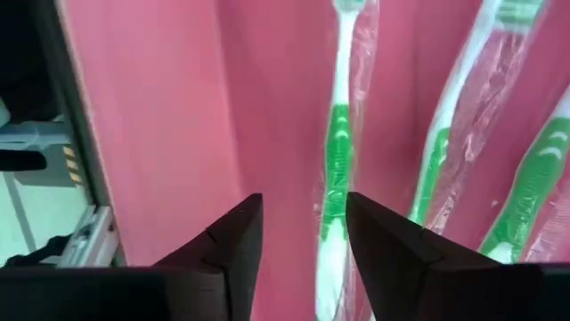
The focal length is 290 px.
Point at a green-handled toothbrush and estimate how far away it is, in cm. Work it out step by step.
Location: (333, 241)
Opposite edges: (325, 159), (350, 160)
Apparent size = sqrt((350 - 325)^2 + (160 - 159)^2) = 25 px
Real size ≈ 1.1 cm
Distance from the camera = focal length * real size / apparent size = 290 * 1.1 / 25 = 12.8 cm
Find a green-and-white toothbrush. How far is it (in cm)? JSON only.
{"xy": [541, 168], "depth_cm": 10.3}
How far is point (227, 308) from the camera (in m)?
0.06
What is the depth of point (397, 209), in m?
0.13
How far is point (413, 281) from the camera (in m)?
0.06
